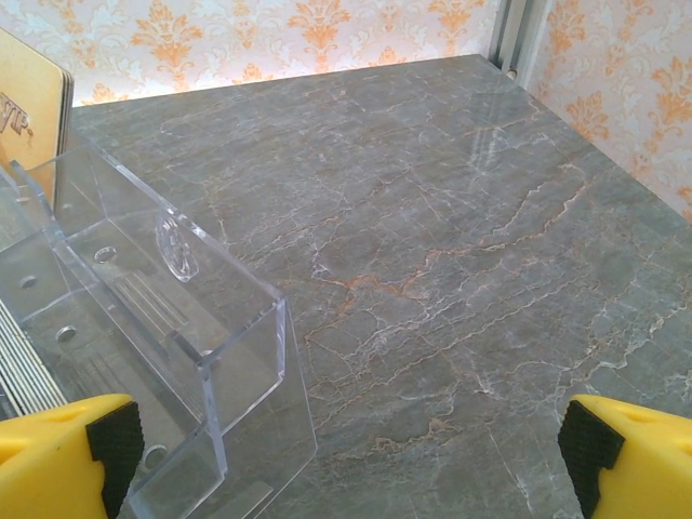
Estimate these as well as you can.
estimated depth of the tan card at pixel (27, 119): 15 cm
the surface at (31, 114) camera range: 15 cm
the surface at (372, 79) depth estimate: 40 cm
